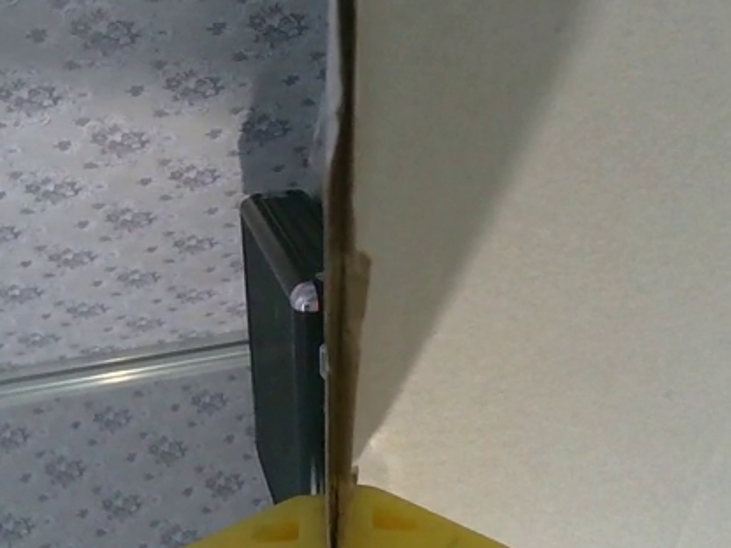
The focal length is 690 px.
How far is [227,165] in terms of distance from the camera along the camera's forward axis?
655mm

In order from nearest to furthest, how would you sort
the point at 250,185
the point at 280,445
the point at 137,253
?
the point at 280,445 → the point at 250,185 → the point at 137,253

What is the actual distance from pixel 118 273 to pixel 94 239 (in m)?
0.072

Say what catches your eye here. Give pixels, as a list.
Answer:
- panel (642,197)

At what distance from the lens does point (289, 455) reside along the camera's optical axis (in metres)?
0.554

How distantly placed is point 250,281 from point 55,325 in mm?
354

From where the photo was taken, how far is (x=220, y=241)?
2.496 feet

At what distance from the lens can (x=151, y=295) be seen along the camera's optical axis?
81.7 centimetres

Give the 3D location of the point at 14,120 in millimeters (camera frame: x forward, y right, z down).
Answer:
(533, -283, -124)

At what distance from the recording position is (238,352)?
0.971 meters

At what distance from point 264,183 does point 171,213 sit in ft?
0.331

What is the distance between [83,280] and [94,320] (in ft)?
0.311

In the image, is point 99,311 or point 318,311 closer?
point 318,311

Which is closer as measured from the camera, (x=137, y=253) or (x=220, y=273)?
(x=137, y=253)

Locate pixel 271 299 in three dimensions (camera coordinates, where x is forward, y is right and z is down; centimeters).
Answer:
(52.2, -7.2, 1.9)

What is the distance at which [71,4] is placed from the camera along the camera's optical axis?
1.513ft

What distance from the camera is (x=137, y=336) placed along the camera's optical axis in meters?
0.894

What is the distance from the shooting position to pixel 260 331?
588 millimetres
